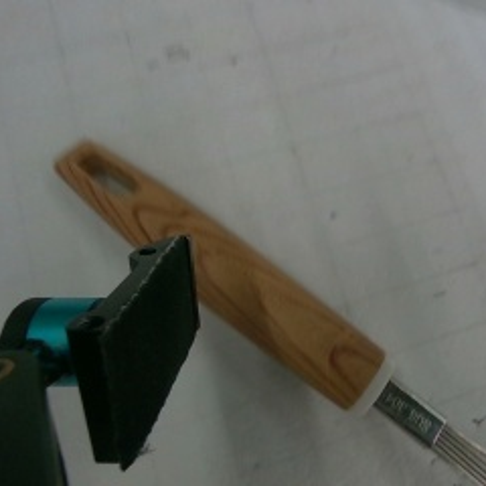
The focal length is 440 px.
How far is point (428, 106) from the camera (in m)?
0.158
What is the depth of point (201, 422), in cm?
13.1
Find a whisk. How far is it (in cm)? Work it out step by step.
Location: (250, 298)
Edge pixels: (271, 354), (315, 299)
Span in pixels = sqrt((315 - 271)^2 + (354 - 299)^2) = 70 px
Actual span: about 2.0 cm
Depth = focal length * actual span / span in pixels = 440 * 2.0 / 70 = 12.6 cm
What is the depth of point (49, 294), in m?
0.137
